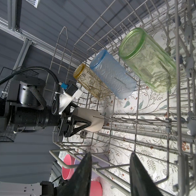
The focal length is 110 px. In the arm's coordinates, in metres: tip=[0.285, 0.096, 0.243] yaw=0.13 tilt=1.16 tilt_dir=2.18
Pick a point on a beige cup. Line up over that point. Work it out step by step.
Beige cup: pixel (93, 122)
Going straight down, the gripper lands at: (189, 159)
Gap right in the image ≈ -0.235 m
Gap up in the image ≈ 0.104 m
Image right, in the arm's axes = (cos(yaw), sin(yaw)) = (cos(0.13), sin(0.13)) = (0.992, 0.130)
Image up, in the arm's axes = (-sin(yaw), cos(yaw)) = (-0.130, 0.992)
Move = gap right * image right + gap up * image up = -0.235 * (0.992, 0.130) + 0.104 * (-0.130, 0.992) = (-0.247, 0.073) m
New position = tip + move = (0.285, 0.096) + (-0.247, 0.073) = (0.038, 0.169) m
Distance to move = sqrt((-0.247)^2 + 0.073^2) = 0.258 m
Lined up already (within 0.02 m)? 0.258 >= 0.02, so no
